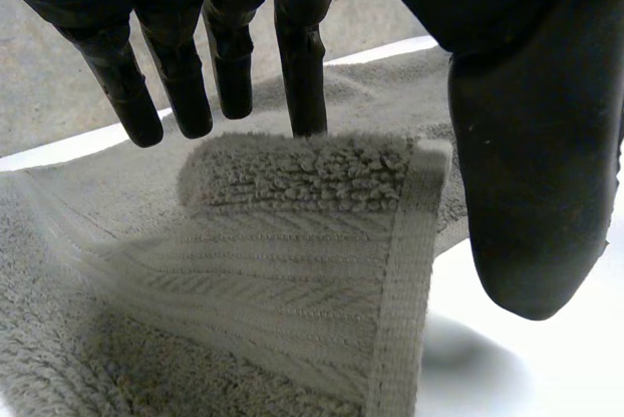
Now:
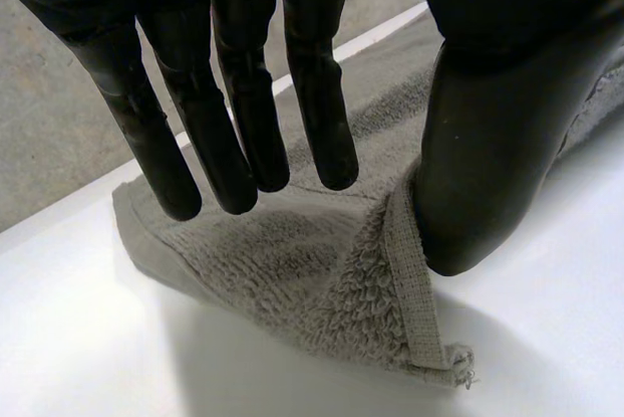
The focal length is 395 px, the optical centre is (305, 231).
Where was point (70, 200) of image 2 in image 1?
out of view
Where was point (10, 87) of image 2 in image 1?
out of view
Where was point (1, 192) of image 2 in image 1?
out of view
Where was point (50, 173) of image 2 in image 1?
out of view
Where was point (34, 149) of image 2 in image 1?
out of view
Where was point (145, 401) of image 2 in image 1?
out of view
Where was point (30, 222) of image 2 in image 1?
out of view
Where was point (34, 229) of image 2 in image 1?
out of view
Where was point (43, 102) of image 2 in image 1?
out of view
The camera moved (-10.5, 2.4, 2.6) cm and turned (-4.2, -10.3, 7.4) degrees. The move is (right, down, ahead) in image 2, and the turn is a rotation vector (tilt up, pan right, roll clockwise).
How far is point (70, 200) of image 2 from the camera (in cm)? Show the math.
Match in image 1: out of view, so can't triangulate
Estimated depth: about 54.2 cm
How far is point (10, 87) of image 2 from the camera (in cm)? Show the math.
Match in image 1: out of view, so can't triangulate
Estimated depth: about 51.2 cm
